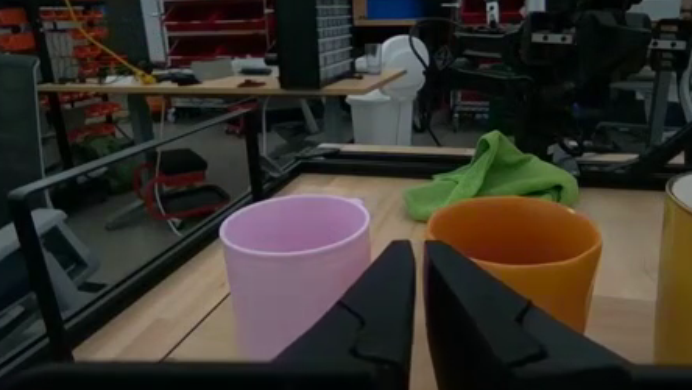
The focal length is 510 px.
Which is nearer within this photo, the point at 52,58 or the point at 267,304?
the point at 267,304

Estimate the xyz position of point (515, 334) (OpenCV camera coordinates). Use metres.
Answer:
(0.022, 0.018, 0.064)

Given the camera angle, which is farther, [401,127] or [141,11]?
[141,11]

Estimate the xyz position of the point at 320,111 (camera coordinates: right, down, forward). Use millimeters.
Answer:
(-176, -592, 3589)

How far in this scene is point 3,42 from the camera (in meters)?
2.75

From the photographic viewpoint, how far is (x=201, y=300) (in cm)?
49.2

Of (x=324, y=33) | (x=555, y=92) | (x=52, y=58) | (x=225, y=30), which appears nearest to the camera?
(x=555, y=92)

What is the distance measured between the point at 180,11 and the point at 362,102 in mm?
2793

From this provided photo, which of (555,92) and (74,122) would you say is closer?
(555,92)

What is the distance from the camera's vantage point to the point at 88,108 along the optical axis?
3296 millimetres

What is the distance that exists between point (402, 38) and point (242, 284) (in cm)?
283.7

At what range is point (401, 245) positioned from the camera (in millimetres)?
102

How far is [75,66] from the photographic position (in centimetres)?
298.4

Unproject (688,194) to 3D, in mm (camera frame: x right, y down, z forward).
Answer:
(183, 0, 257)

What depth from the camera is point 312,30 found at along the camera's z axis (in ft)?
7.12

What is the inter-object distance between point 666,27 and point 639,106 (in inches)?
91.86

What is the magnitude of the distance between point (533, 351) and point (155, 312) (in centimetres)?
47.1

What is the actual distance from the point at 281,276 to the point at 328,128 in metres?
2.89

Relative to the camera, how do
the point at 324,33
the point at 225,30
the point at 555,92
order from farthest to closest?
the point at 225,30, the point at 324,33, the point at 555,92

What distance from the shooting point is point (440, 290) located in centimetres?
8.9

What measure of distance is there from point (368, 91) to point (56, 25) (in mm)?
1877

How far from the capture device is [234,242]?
0.937 feet

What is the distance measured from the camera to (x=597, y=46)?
51.3 cm
